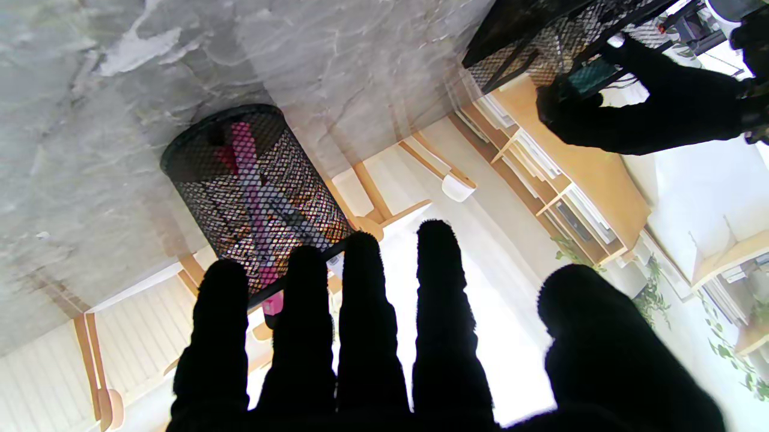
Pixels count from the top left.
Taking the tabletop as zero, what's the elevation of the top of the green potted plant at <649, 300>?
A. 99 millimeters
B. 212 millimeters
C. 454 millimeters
C.
